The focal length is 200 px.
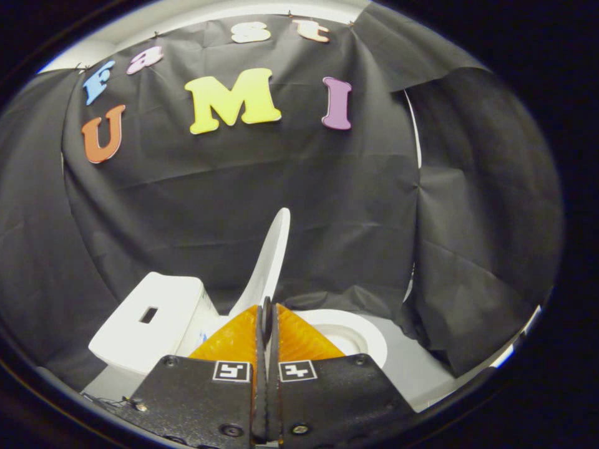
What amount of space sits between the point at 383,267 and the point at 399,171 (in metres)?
0.619

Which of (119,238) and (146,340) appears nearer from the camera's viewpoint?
(146,340)

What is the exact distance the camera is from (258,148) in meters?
0.804

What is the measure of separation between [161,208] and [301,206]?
0.704 m

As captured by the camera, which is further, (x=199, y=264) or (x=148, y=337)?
(x=199, y=264)

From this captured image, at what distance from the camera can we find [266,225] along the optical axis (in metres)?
0.974

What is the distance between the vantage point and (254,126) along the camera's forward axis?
75.5cm

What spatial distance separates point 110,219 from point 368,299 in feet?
5.535

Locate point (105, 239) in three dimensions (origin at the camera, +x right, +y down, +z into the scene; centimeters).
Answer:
(-117.9, 10.0, 79.0)

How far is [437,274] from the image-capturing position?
0.797 meters

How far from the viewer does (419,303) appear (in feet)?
3.077

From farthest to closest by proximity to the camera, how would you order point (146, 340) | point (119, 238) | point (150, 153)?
point (119, 238) > point (150, 153) > point (146, 340)

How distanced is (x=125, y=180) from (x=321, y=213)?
1051 millimetres

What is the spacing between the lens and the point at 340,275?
1148 mm

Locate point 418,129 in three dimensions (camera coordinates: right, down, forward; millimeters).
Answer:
(589, -509, 717)

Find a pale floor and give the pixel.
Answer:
[419,374]

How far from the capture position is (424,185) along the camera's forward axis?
837 millimetres

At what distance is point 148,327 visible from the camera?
0.278 meters
